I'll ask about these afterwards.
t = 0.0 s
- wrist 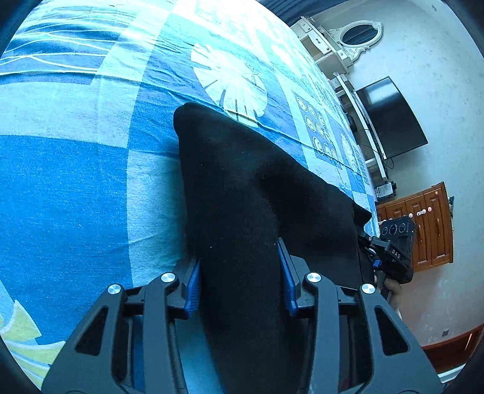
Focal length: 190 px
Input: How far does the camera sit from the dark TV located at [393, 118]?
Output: 124.6 centimeters
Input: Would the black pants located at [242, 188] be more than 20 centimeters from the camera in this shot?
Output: No
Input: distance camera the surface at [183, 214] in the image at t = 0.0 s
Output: 11.0 centimeters
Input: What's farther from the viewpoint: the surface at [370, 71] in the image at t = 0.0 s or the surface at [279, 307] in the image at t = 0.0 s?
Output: The surface at [370, 71] in the image at t = 0.0 s
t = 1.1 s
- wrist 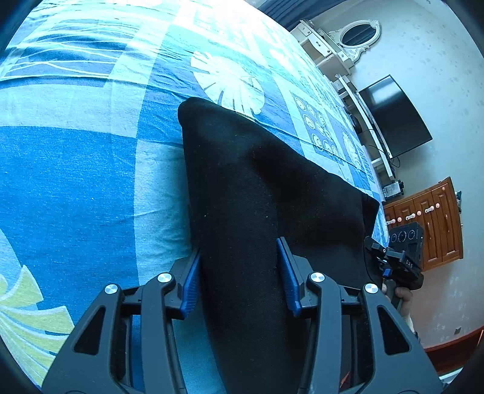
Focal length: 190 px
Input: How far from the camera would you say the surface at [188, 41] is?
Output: 19.2 centimeters
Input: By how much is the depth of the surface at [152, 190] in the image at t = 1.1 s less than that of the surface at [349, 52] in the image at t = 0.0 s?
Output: 153.6 centimeters
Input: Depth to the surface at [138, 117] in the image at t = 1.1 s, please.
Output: 11.6 centimeters
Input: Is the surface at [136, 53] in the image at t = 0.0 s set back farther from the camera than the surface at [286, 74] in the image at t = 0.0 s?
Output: No
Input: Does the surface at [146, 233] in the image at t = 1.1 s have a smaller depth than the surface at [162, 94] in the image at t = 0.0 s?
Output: Yes
